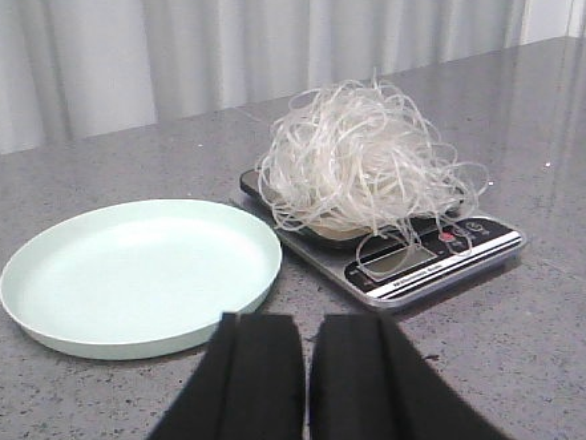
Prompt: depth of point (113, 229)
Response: It's roughly 515 millimetres from the lens.

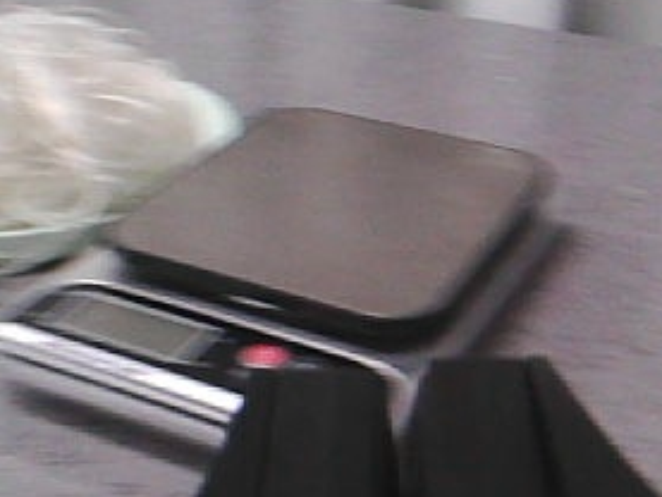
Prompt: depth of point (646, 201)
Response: It's roughly 540 millimetres from the lens.

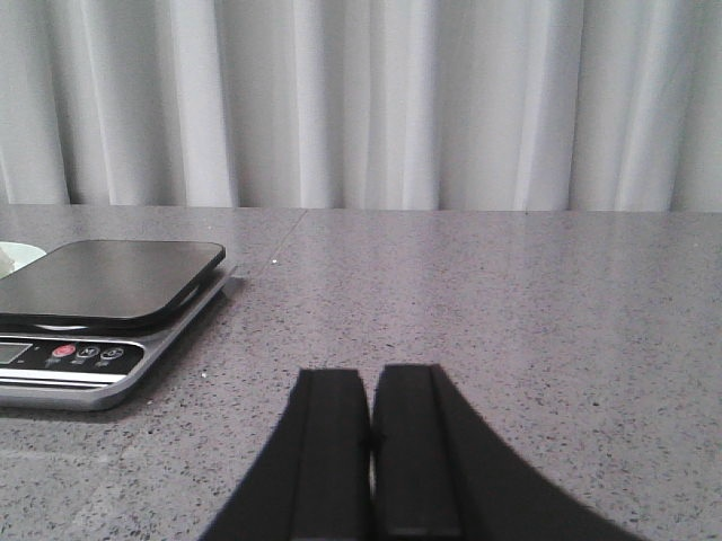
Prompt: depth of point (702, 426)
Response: It's roughly 301 millimetres from the lens.

